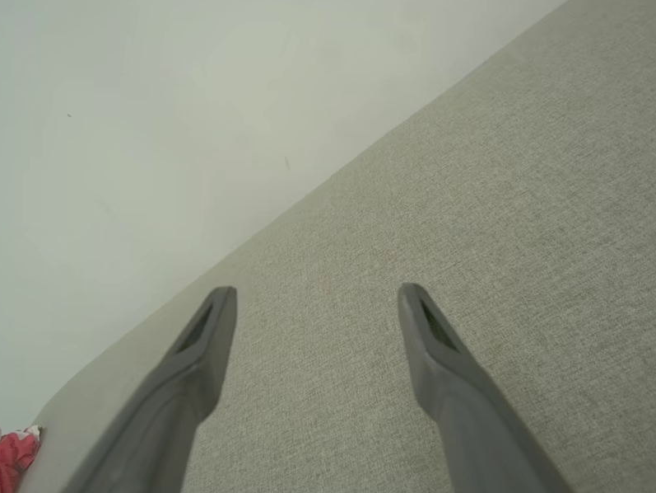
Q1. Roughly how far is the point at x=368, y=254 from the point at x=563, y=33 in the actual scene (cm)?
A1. Close to 24 cm.

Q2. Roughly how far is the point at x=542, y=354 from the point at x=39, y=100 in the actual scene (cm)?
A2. Close to 68 cm.

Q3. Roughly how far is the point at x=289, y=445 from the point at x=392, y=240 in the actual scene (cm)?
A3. Close to 15 cm.

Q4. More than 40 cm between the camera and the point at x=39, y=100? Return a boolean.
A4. true

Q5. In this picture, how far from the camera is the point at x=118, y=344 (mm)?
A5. Looks like 526 mm.

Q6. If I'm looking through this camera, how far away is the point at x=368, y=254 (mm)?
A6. 281 mm or so.

